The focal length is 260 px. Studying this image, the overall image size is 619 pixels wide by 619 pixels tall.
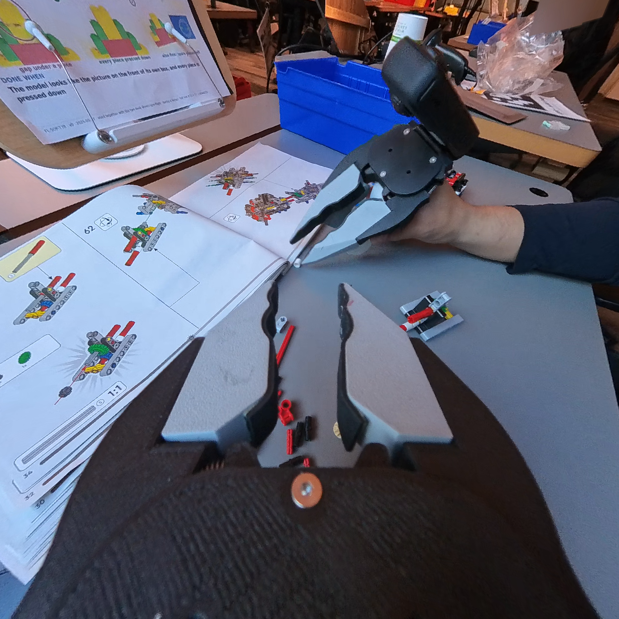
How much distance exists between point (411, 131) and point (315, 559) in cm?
29.5

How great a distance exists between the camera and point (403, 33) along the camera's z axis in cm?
55.5

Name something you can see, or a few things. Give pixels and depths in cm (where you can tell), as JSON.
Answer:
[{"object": "small grey connector", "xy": [280, 323]}, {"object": "grey table", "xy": [502, 385], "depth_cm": 23.2}, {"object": "red axle", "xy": [285, 345], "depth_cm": 22.6}, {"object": "blue bin", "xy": [328, 100], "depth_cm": 45.8}, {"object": "crumpled plastic bag", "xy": [519, 57], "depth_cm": 66.4}, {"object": "document stand", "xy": [110, 67], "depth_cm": 28.3}]

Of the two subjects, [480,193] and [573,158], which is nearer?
[480,193]

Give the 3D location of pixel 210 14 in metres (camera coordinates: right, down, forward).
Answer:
(-0.543, -1.625, 1.428)

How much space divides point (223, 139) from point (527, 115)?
0.685 metres

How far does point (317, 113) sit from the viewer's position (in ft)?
1.594

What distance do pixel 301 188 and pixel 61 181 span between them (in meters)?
0.315

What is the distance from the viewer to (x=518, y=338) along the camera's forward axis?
26.8 centimetres

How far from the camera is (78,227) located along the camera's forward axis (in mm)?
252

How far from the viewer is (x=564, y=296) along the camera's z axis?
0.319m

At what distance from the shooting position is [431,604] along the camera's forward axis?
3.8cm

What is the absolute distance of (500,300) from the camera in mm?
301

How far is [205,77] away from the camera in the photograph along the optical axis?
14.66 inches

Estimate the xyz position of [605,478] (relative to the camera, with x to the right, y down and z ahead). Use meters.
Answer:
(0.220, 0.125, 0.193)

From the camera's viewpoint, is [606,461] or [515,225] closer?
[606,461]

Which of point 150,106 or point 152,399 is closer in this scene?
point 152,399

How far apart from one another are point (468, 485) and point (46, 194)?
0.478 meters
